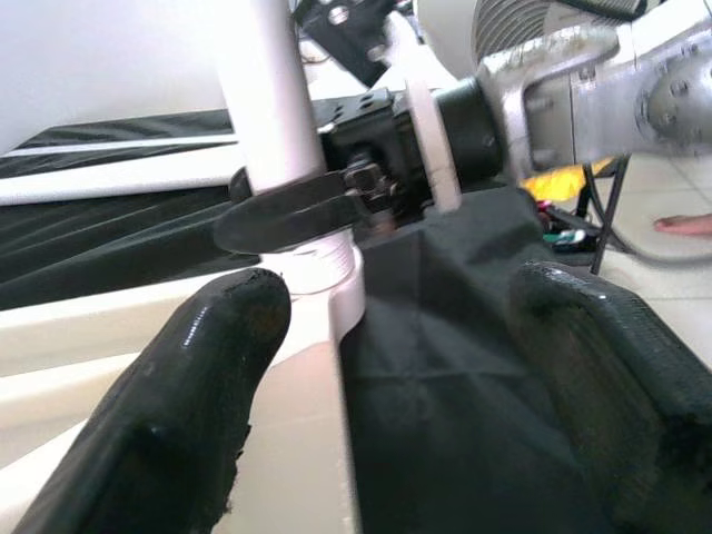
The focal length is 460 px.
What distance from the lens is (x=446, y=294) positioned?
11.78 inches

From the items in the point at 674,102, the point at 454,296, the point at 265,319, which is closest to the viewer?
the point at 265,319

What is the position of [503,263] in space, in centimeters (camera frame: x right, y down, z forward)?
(10.1, -0.4, 31.0)

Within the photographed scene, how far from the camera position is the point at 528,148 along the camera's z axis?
18.7 cm

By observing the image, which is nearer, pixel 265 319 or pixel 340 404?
pixel 265 319

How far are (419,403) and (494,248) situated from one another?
0.14 metres

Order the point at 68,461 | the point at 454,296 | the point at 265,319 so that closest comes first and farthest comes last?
1. the point at 68,461
2. the point at 265,319
3. the point at 454,296

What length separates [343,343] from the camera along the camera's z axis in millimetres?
284

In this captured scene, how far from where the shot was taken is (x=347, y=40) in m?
0.17

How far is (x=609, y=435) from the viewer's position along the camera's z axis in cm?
6.8

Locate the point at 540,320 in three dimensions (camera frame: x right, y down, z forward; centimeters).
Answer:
(3.6, 1.0, 8.7)

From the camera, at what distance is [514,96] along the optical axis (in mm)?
178

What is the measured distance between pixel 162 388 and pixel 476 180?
0.552 feet

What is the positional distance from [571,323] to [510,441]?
0.533 ft

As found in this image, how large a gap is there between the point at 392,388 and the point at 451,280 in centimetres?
9.3

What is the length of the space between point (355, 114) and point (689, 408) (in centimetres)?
16.9

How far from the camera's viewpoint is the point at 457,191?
193mm

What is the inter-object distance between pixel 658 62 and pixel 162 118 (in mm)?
725

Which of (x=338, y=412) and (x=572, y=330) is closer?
(x=572, y=330)

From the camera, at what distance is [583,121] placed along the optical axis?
18.2 cm

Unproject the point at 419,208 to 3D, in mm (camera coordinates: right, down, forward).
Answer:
(28, -27, 203)

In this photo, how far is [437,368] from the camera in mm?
256

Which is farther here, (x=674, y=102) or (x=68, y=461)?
(x=674, y=102)
